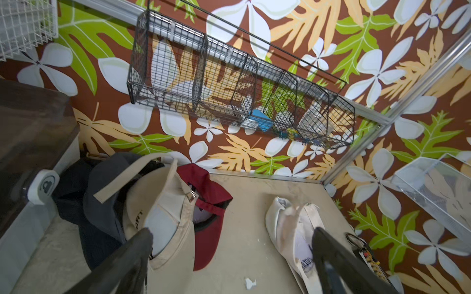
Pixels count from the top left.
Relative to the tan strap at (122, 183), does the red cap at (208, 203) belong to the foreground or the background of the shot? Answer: the background
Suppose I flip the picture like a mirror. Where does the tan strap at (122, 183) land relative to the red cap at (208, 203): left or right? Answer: right
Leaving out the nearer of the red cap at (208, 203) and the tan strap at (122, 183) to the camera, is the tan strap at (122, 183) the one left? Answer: no
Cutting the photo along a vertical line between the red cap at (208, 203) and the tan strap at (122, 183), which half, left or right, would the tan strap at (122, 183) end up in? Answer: left
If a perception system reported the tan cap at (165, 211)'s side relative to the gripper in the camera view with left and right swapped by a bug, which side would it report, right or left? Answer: right
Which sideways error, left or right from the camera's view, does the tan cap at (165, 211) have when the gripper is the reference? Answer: left
